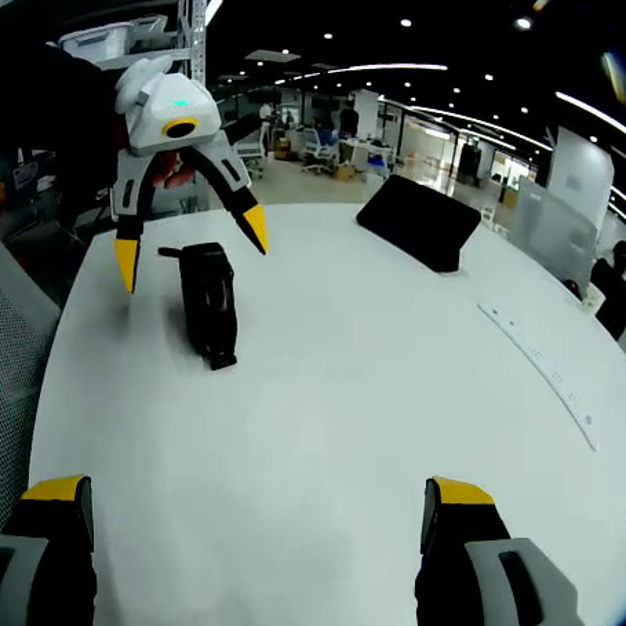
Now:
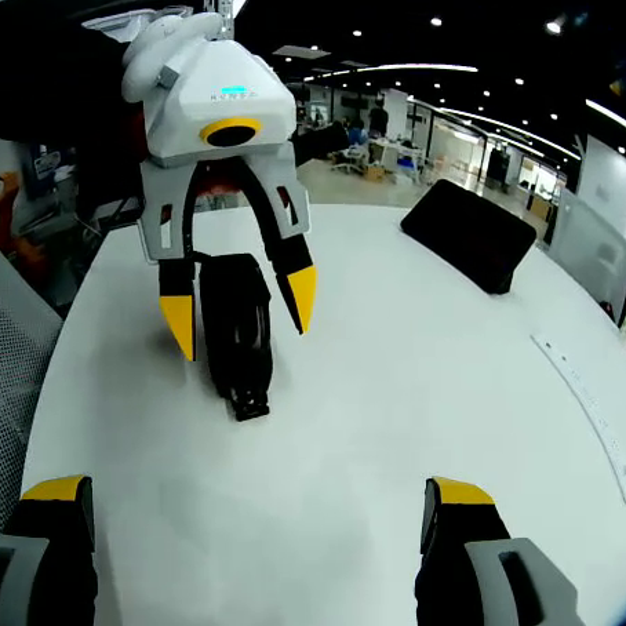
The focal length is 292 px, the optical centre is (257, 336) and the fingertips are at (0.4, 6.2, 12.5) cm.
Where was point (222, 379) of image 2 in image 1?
[198, 339]
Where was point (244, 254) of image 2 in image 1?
[212, 243]
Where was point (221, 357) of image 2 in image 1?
[195, 319]
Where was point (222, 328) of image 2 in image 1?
[195, 296]
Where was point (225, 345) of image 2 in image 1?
[198, 308]
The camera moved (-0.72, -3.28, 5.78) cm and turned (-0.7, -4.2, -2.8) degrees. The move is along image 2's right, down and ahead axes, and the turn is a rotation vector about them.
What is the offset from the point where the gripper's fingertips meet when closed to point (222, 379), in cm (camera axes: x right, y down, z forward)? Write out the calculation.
Same point in image 1: (198, 339)
Lens distortion: small
Without the rotation = (198, 339) rotated by (0.7, 4.2, 2.8) degrees = (220, 333)
Disparity in y = 333 - 379 = -46 px
Pixels from centre = 333 - 336 = -3 px
Depth = (focal length * move down - pixels from centre * move ahead) / disparity = (292 * (-3.28) - (-3) * 5.78) / (-46) = (-957.76 - (-17.34)) / (-46) = -940.42 / (-46) = 20.4 cm
Right of the camera = (x - centre x) * depth / focal length = (222 - 257) * 20.4 / 292 = -2.4 cm
Down from the camera = (y - centre y) * depth / focal length = (379 - 336) * 20.4 / 292 = 3.0 cm
From the fingertips = (right, down, depth) - fingertips = (-2.4, 3.0, 20.4) - (0.4, 6.2, 12.5) = (-2.8, -3.2, 7.9) cm
Between the fingers? no
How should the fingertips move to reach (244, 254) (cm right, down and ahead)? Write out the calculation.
Same point in image 1: (212, 243)
Lens distortion: too large to triangulate
Estimated depth ≈ 22.7 cm
Right of the camera ≈ -1.0 cm
Down from the camera ≈ -6.6 cm
From the fingertips = (right, down, depth) - fingertips = (-1.0, -6.6, 22.7) - (0.4, 6.2, 12.5) = (-1.4, -12.8, 10.2) cm
Between the fingers? no
